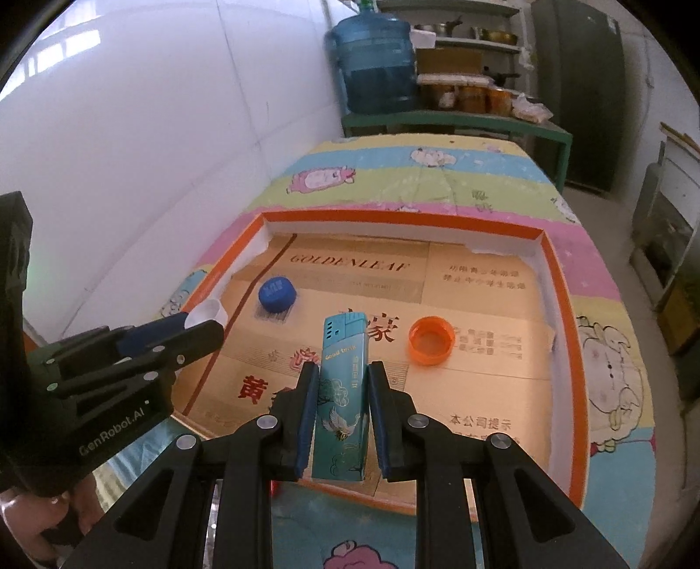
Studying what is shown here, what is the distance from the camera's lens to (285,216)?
0.931ft

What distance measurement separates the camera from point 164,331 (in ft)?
0.48

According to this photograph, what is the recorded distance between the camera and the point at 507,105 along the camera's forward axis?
0.61 m

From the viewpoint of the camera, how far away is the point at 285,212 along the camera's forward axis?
28.0 cm

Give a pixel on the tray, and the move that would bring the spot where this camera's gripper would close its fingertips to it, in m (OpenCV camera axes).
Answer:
(565,307), offset (0.155, -0.031, 0.015)

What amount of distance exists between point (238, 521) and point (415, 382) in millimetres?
138

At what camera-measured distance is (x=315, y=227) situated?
0.28 m

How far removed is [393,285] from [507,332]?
98mm

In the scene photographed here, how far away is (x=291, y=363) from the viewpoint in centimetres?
18.5

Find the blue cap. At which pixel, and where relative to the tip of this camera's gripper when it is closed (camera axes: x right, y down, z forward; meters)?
[277,294], offset (-0.055, -0.040, 0.080)

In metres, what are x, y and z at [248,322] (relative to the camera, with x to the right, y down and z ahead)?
(-0.080, 0.019, 0.214)

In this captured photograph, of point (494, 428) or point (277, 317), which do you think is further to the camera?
point (277, 317)

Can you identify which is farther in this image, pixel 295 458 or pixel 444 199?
pixel 444 199

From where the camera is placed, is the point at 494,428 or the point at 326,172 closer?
the point at 494,428

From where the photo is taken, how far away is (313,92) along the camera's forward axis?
56.9 centimetres

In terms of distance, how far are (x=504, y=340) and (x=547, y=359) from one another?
0.121 ft

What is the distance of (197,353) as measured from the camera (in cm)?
13.0

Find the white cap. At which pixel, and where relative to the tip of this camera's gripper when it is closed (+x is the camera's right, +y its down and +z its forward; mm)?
[207,312], offset (-96, -28, 39)

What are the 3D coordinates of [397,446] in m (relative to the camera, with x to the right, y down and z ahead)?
(0.015, 0.041, 0.067)

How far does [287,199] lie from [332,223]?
0.15m

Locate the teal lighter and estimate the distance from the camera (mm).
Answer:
[344, 390], 113 mm
